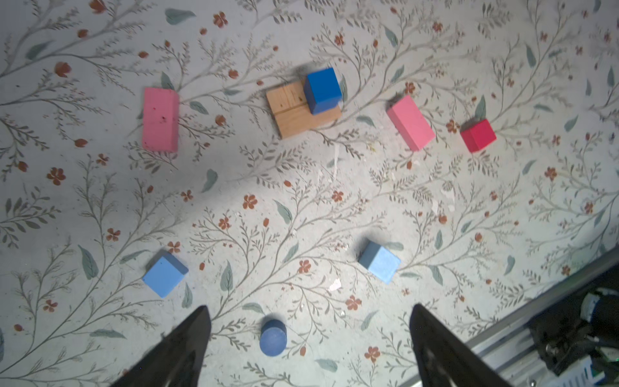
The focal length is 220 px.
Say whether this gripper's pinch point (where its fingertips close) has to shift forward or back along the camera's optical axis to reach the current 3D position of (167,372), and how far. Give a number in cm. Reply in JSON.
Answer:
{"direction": "back", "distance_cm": 2.7}

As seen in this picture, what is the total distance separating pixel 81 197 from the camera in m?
0.230

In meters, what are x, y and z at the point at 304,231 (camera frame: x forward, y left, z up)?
(0.261, 0.006, -0.042)

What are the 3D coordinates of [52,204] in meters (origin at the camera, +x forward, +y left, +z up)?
(0.226, 0.268, -0.011)

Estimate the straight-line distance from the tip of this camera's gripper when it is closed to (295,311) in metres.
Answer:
0.181

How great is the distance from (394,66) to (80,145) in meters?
0.373

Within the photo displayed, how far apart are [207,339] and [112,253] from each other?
0.711 feet

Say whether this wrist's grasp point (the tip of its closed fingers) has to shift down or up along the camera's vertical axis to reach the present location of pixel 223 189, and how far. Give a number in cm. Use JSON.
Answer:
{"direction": "up", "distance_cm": 5.5}

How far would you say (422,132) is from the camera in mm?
268

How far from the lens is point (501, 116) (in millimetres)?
301

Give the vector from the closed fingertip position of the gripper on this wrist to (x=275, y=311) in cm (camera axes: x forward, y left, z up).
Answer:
(15.9, 3.9, -7.8)

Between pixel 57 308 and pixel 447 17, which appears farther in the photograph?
pixel 447 17

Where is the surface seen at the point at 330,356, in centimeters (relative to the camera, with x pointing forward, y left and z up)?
(26.1, -2.5, -18.3)

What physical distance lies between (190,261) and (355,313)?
20.1 centimetres

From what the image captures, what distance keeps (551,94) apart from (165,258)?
54.4 cm

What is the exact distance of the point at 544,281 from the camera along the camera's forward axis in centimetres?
30.3

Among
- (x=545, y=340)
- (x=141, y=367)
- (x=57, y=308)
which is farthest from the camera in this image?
(x=545, y=340)

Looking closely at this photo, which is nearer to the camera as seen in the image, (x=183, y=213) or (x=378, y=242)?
(x=183, y=213)

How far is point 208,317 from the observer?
3.68 inches

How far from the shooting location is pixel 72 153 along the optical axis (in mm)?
230

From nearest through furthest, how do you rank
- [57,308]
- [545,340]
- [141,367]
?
[141,367], [57,308], [545,340]

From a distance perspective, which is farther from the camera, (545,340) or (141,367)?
(545,340)

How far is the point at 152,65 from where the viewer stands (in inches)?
9.56

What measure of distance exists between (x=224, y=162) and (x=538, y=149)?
428 millimetres

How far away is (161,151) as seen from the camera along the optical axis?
240 mm

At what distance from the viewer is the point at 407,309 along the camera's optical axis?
0.904 ft

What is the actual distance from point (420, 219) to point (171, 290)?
0.300 meters
